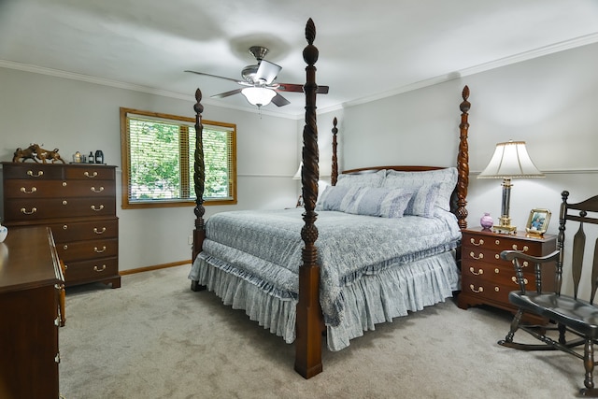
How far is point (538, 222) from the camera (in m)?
2.705
